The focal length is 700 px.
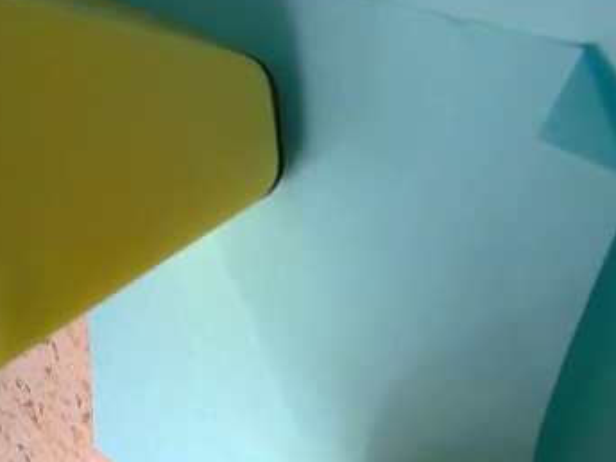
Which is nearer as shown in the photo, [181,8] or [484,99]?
[484,99]

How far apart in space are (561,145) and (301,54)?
0.105 feet

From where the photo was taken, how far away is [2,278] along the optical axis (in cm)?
6.2

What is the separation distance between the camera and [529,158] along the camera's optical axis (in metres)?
0.063

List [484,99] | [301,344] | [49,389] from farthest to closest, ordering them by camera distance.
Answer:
[49,389] → [301,344] → [484,99]

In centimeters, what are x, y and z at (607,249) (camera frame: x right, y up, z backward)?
(2.6, -0.2, -5.9)

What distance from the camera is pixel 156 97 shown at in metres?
0.069

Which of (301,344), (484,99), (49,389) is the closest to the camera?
(484,99)

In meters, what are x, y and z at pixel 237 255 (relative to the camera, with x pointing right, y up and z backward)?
(-0.009, -0.003, -0.096)

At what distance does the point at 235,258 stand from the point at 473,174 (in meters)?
0.039

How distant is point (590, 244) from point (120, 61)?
0.148 ft

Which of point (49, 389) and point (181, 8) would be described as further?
point (49, 389)

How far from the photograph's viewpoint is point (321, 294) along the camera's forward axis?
0.086 m

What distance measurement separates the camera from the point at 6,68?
0.059 metres

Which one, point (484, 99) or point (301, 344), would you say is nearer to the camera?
point (484, 99)

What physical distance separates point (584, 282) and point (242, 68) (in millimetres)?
41

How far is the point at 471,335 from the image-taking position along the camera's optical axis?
0.071 meters

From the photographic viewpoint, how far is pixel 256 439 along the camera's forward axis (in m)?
0.102

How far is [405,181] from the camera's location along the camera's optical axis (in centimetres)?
7.3

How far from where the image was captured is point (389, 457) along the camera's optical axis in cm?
8.3

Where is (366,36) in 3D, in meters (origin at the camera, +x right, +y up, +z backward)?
(0.006, 0.020, -0.073)

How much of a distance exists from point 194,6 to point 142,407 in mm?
69
